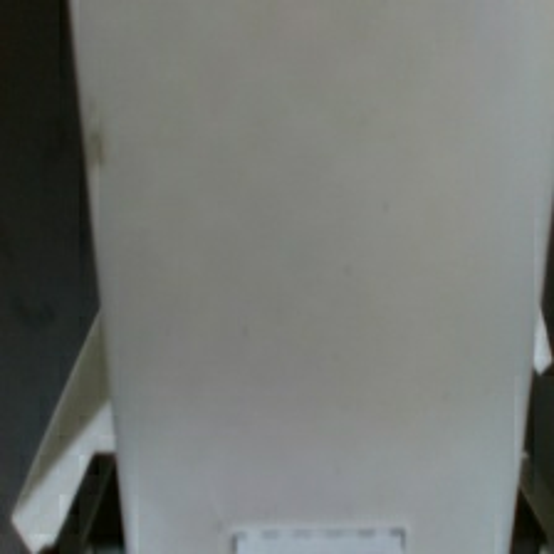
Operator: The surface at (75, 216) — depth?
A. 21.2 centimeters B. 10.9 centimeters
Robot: A. 21.2 centimeters
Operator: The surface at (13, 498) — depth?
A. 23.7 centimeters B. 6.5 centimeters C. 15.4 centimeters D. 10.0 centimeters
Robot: A. 23.7 centimeters
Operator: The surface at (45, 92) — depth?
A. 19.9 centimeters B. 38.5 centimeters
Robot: A. 19.9 centimeters
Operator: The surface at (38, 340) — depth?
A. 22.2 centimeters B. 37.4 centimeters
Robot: A. 22.2 centimeters
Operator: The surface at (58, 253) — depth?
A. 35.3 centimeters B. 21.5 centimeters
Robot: B. 21.5 centimeters
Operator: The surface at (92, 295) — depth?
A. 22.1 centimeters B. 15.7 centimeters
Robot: A. 22.1 centimeters
